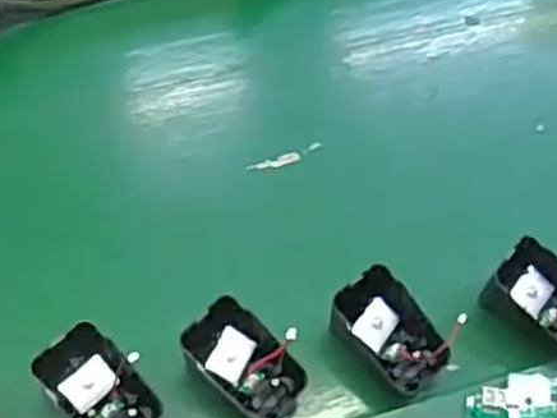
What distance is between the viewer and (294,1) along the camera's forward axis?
78.1 centimetres

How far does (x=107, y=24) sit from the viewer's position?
664mm

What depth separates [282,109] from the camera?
63.7 centimetres

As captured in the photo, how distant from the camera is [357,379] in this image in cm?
48.7

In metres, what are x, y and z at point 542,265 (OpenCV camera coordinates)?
(0.157, 0.034, 0.503)

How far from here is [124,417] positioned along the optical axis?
44.3 cm

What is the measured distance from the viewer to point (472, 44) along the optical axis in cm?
66.0

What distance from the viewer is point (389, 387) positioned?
467 mm

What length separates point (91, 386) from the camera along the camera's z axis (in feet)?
1.456

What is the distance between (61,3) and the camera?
648 mm
